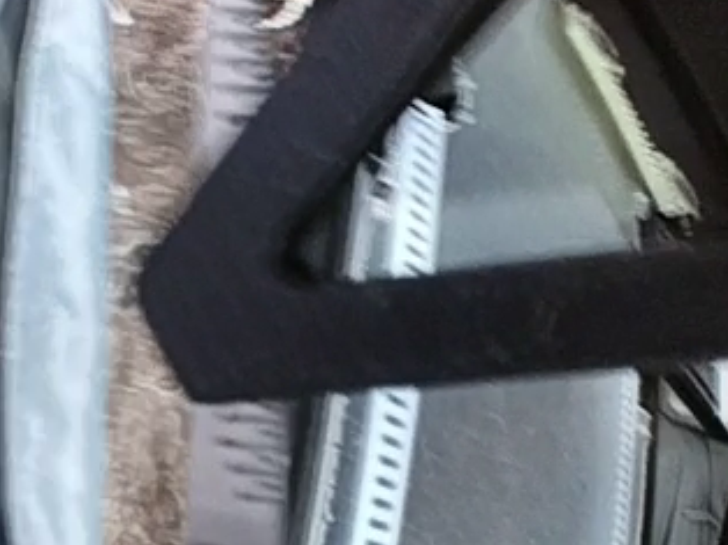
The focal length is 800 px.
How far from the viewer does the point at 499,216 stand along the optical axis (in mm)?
548

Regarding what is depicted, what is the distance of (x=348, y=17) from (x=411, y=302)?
0.081 feet

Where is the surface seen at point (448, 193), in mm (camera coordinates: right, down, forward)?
(53, -49, 496)

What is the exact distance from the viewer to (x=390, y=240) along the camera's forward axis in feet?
1.42

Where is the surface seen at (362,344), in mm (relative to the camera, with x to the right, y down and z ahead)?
(0, 6, 69)

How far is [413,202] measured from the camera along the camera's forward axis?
45.7cm

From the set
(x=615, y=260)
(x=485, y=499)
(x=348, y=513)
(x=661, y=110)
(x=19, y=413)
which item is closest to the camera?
(x=615, y=260)

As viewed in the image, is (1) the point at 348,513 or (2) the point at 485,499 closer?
(1) the point at 348,513

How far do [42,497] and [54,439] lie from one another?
14 mm

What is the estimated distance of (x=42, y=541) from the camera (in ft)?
0.48

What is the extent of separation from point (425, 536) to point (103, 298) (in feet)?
0.94

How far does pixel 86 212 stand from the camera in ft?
0.59

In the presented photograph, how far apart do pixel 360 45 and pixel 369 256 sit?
34.7 centimetres

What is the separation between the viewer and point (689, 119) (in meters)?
0.08

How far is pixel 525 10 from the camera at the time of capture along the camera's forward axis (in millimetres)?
668

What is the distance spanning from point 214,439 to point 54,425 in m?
0.10

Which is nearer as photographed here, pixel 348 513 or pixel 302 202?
pixel 302 202

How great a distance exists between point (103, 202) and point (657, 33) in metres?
0.14

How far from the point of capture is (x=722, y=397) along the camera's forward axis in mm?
977

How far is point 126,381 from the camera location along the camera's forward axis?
0.28 meters

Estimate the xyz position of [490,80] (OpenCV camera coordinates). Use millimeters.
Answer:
(96, -142, 579)

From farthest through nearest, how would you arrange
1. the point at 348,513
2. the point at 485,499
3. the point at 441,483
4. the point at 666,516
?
1. the point at 666,516
2. the point at 485,499
3. the point at 441,483
4. the point at 348,513
